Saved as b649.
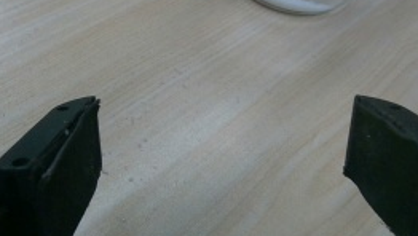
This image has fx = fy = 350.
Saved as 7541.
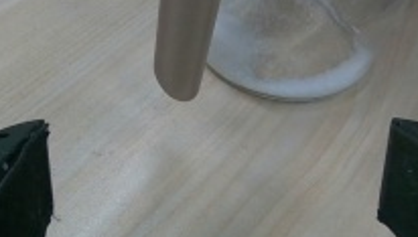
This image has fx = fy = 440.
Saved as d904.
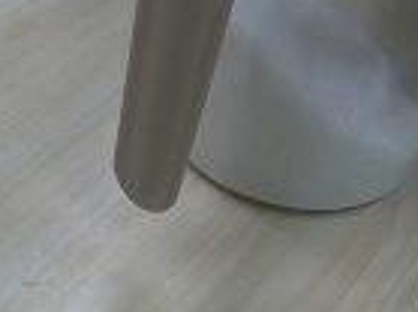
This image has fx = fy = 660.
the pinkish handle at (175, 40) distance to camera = 116 mm
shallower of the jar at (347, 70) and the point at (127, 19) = the jar at (347, 70)
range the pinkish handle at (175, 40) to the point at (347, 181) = 82 mm
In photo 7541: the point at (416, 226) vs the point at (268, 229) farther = the point at (268, 229)
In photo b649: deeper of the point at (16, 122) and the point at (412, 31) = the point at (412, 31)
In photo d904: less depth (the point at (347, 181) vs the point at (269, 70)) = the point at (269, 70)
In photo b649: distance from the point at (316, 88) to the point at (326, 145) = 28 mm
